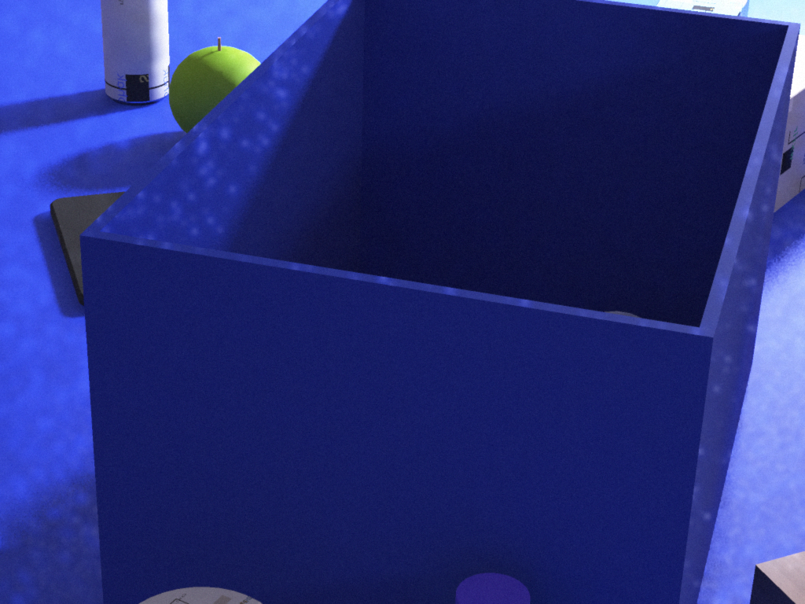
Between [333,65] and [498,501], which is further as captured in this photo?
[333,65]

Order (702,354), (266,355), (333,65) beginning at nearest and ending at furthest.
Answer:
(702,354)
(266,355)
(333,65)

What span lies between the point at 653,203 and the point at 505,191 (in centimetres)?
9.1

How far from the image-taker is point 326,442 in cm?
73.1

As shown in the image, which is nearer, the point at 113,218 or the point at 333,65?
the point at 113,218

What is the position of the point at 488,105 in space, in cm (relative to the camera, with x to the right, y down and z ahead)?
(5.2, -11.8, 105.0)

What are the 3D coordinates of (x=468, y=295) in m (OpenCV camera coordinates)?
(0.026, -0.003, 0.682)

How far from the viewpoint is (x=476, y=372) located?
2.278 ft

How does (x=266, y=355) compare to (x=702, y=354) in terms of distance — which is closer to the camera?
(x=702, y=354)

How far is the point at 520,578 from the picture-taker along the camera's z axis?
28.89 inches

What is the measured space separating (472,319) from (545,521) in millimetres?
95

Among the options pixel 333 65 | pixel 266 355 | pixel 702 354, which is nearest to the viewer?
pixel 702 354

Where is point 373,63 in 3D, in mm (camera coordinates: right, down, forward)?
(-18, -144, 1059)

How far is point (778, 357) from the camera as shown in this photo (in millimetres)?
1092

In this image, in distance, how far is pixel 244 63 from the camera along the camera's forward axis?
132.9cm

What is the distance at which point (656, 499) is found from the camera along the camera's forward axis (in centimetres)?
69.7

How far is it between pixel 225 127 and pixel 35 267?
14.38 inches

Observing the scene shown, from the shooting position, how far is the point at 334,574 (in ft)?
2.498

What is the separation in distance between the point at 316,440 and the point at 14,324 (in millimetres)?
426

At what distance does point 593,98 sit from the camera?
1.030m

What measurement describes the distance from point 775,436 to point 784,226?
11.42 inches

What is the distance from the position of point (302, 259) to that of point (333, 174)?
0.209 ft

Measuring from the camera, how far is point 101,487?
777 mm
